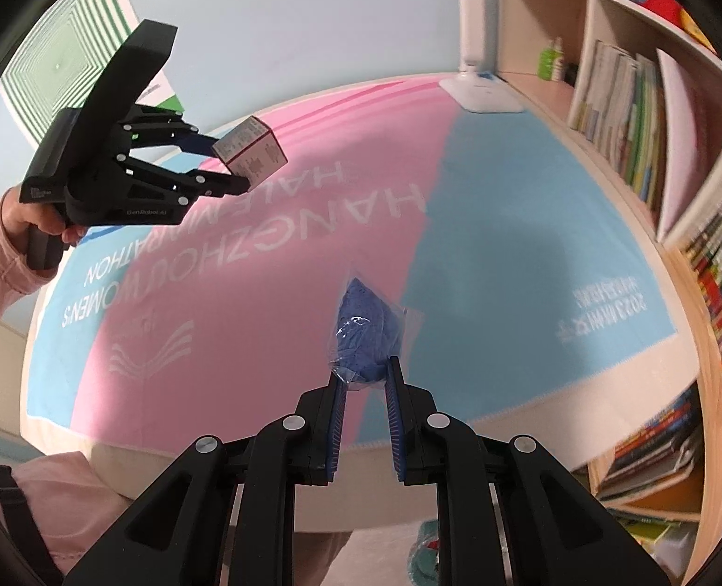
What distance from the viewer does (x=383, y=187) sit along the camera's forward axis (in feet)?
0.999

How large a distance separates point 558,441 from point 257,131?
0.333m

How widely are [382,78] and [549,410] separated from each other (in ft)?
2.078

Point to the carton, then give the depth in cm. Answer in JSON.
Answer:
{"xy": [252, 150], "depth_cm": 18.4}

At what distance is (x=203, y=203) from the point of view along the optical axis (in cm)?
36.2

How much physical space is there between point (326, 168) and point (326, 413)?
326mm

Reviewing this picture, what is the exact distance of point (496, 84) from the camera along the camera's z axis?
39.3 cm

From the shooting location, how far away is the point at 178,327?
269 mm

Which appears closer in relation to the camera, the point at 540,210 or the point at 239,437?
the point at 239,437

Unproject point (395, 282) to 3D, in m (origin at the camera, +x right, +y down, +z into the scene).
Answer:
(0.029, -0.009, 0.247)

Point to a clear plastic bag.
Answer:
(367, 329)

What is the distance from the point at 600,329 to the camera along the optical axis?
7.44 inches

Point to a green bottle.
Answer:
[551, 59]

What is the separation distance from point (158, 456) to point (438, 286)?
0.326 metres

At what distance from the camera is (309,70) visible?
446mm

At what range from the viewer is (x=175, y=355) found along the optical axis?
25.3cm

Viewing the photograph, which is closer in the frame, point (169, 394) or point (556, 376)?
point (556, 376)

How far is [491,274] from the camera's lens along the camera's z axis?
234mm

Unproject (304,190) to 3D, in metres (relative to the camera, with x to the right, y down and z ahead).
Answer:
(-0.069, -0.123, 0.325)

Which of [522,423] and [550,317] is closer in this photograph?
[522,423]
